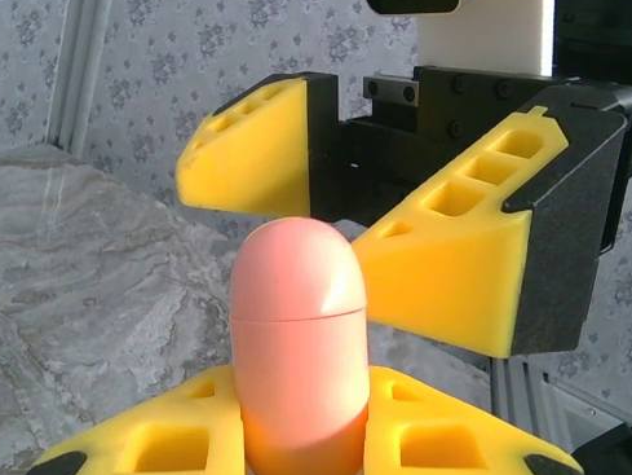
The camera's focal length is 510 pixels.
Tell me the distance between the camera and point (558, 40). Answer in a sentence.
I'd estimate 0.202m.
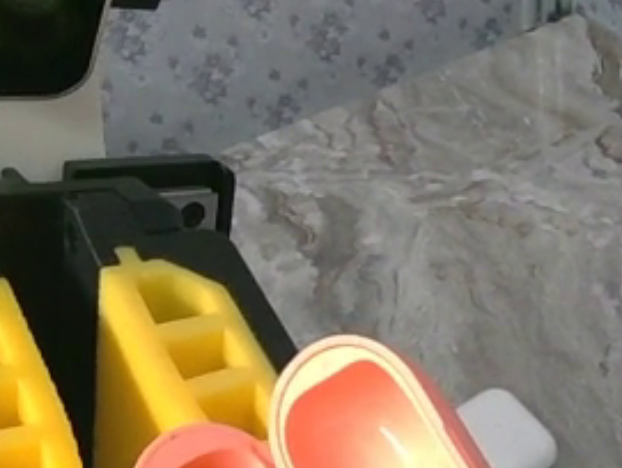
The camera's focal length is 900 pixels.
Tell me the distance between the camera and point (554, 168). Answer in a sentence.
I'd estimate 0.684m.
